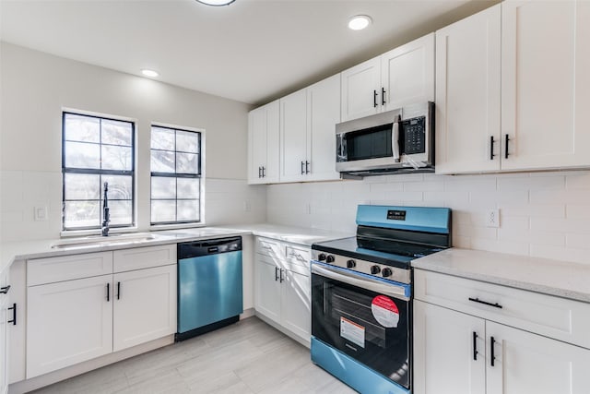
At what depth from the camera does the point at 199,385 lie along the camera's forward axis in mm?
2035

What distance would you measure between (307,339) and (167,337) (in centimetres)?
127

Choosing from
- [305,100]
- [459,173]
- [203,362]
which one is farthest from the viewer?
[305,100]

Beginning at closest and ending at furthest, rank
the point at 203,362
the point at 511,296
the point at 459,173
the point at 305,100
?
the point at 511,296, the point at 459,173, the point at 203,362, the point at 305,100

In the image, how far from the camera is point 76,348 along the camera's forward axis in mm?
2062

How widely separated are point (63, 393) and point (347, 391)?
6.37 feet

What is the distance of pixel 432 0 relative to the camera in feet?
5.72

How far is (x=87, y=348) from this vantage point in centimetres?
211

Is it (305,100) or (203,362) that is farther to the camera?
(305,100)

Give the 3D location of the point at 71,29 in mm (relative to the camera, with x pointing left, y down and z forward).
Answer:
(1611, -1209, 2053)

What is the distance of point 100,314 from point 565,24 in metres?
3.39

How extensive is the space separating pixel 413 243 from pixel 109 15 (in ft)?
8.72

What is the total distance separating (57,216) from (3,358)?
47.2 inches

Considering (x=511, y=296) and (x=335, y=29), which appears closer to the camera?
(x=511, y=296)

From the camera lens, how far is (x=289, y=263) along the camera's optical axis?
2.59 meters

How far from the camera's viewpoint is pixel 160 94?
302cm

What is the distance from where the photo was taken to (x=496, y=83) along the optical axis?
1605mm

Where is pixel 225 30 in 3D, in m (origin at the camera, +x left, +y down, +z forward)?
(0.50, -1.20, 2.07)

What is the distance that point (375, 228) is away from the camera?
2.45 m

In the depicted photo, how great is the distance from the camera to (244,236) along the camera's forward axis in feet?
9.93

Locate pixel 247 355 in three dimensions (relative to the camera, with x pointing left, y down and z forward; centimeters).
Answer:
(40, 134, 241)

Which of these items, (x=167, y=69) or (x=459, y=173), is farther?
(x=167, y=69)

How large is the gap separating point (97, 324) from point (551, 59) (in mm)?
3324
